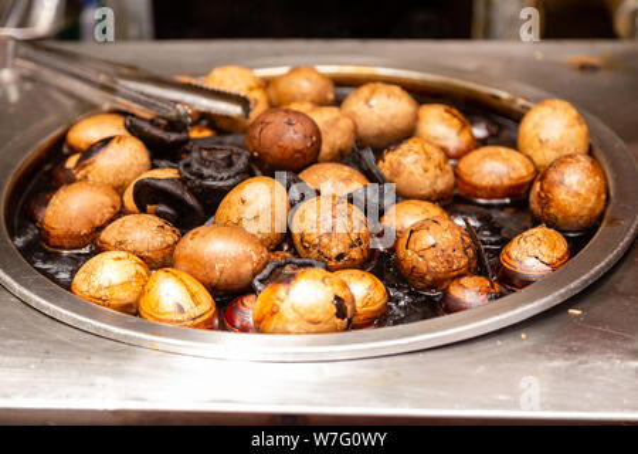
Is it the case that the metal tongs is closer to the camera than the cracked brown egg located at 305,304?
no
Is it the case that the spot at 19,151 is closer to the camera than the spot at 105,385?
no
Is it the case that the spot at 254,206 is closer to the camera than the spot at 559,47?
yes
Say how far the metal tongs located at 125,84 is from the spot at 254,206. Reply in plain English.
Straight-line distance, the metal tongs located at 125,84 to the spot at 254,206: 204 millimetres.
